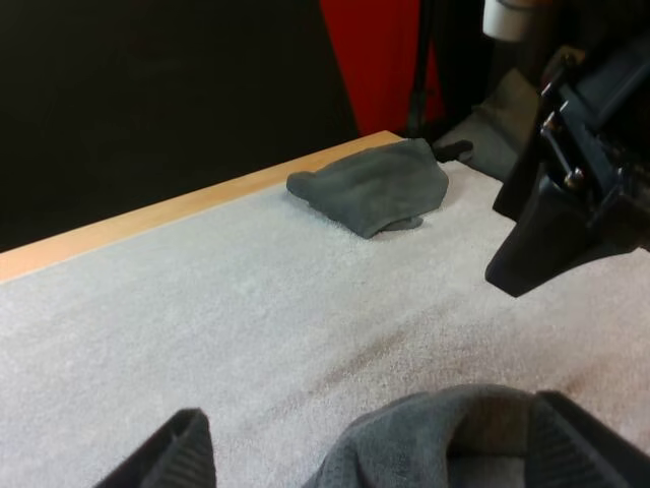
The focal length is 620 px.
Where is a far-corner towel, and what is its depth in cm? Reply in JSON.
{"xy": [371, 185], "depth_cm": 54.7}
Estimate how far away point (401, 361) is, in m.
0.429
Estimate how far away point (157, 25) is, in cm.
66.8
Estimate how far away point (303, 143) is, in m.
0.874
